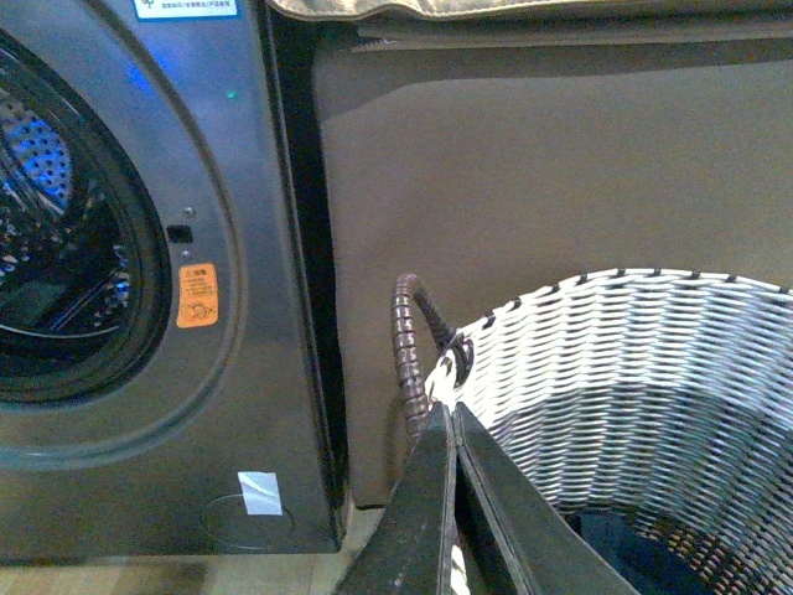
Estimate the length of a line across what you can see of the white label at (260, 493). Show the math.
Physical size ≈ 4.0 cm
Edge pixels: (243, 496), (278, 491)
Apparent size = √((278 − 243)² + (496 − 491)²) = 35 px
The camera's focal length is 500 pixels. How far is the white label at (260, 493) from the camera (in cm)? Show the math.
Distance from the camera = focal length × physical size ÷ apparent size = 500 × 4.0 ÷ 35 = 57.1 cm
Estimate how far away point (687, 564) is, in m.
0.518
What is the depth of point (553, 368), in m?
0.431
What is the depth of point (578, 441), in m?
0.485
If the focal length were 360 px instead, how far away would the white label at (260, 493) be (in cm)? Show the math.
Distance from the camera = focal length × physical size ÷ apparent size = 360 × 4.0 ÷ 35 = 41.1 cm
